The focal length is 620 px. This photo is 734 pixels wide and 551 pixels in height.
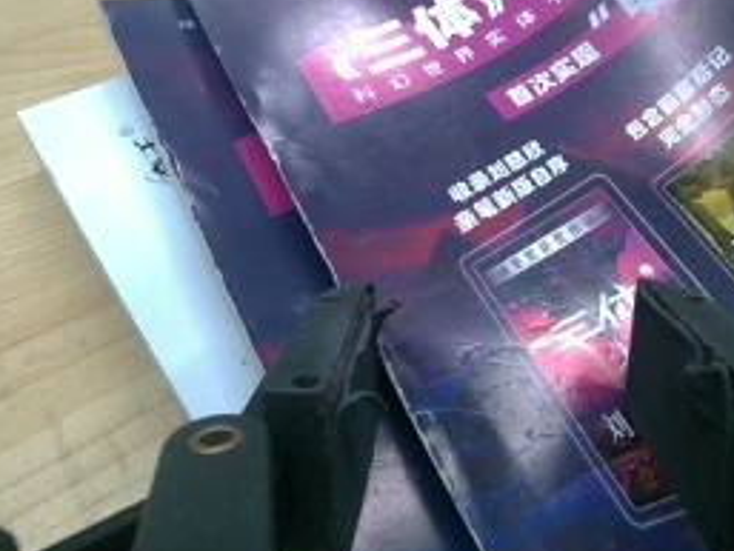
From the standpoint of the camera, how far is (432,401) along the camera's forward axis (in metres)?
0.10

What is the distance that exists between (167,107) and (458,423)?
94 millimetres

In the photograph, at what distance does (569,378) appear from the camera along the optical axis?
96 mm

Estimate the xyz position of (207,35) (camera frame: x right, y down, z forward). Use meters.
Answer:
(-0.039, -0.059, 0.159)

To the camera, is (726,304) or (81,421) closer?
(726,304)

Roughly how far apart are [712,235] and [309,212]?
0.252 ft

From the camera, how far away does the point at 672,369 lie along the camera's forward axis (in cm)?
7.9

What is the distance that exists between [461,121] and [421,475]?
81mm

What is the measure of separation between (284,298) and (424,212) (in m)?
0.03

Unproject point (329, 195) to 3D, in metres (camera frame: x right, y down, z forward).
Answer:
(-0.007, -0.015, 0.121)

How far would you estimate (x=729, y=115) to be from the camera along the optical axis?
0.450ft

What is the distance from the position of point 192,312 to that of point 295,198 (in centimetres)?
3.0

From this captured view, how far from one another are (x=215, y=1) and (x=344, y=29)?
0.03m

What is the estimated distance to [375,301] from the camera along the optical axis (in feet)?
0.34

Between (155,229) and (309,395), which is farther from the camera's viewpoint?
(155,229)

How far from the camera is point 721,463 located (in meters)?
0.07

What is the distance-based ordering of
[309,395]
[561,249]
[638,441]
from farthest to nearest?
[561,249] > [638,441] > [309,395]

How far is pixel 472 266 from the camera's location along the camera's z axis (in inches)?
4.38

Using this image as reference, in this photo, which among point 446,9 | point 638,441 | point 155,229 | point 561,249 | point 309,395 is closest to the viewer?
point 309,395

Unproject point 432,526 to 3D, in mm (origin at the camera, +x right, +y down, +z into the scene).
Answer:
(10, 36, 88)

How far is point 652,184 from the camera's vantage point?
123 millimetres

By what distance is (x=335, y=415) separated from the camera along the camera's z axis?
73 millimetres

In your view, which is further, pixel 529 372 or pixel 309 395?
pixel 529 372
